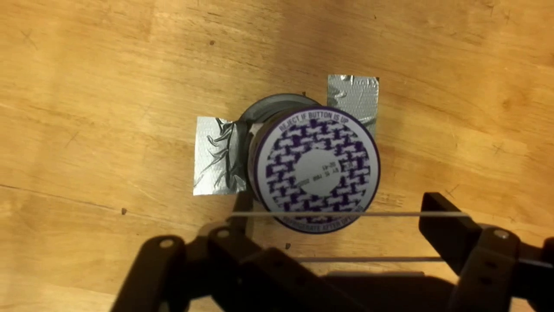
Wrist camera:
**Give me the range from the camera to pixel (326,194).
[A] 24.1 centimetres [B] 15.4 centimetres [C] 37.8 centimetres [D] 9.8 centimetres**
B

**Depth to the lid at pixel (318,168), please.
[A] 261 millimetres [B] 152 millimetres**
B

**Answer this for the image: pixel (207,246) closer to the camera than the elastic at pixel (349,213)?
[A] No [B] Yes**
B

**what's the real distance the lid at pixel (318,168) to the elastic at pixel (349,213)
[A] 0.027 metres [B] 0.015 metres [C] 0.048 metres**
A

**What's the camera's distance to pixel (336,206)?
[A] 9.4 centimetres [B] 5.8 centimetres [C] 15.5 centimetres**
C

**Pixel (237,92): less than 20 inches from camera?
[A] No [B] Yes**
B

